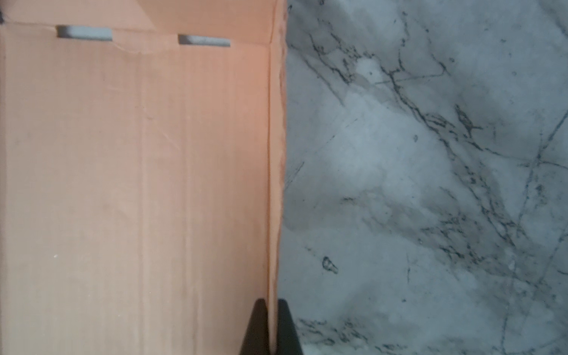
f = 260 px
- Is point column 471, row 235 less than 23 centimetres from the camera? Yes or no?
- yes
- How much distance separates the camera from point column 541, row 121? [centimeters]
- approximately 13.7 centimetres
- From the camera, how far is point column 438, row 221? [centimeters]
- approximately 12.6 centimetres
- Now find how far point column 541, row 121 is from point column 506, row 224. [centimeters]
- approximately 5.4 centimetres
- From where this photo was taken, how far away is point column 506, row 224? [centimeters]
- approximately 13.3 centimetres
